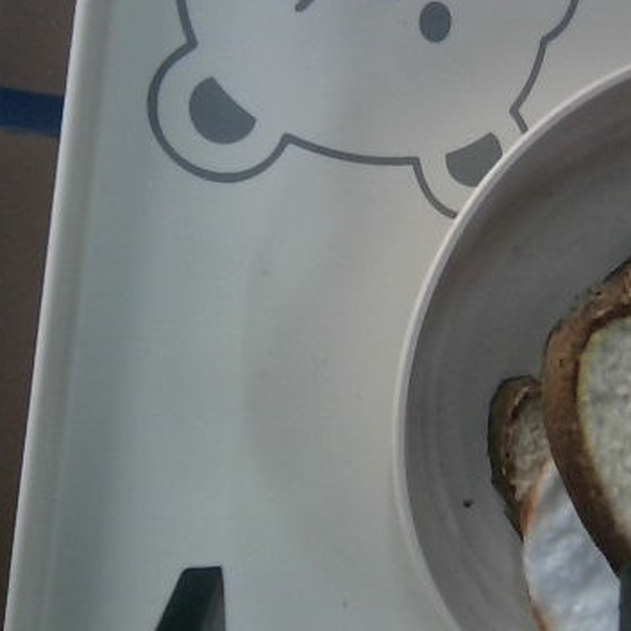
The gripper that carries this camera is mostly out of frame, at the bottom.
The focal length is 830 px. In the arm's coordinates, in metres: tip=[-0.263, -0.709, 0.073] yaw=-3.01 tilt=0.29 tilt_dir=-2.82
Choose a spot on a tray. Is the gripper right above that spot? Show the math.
Tray: pixel (260, 374)
Going straight down, the gripper lands at: (328, 501)
Gap right in the picture ≈ -0.018 m
Gap up in the picture ≈ 0.037 m
Picture right, in the arm's axes = (cos(yaw), sin(yaw)) = (cos(-3.01), sin(-3.01)) = (-0.991, -0.131)
Picture up, in the arm's axes = (-sin(yaw), cos(yaw)) = (0.131, -0.991)
Move = gap right × picture right + gap up × picture up = -0.018 × (-0.991, -0.131) + 0.037 × (0.131, -0.991) = (0.023, -0.034) m
Target = tip + move = (-0.263, -0.709) + (0.023, -0.034) = (-0.240, -0.743) m
Length of the move = √(0.023² + (-0.034)²) = 0.041 m
Lined up (within 0.02 m)? 0.041 ≥ 0.02, so no
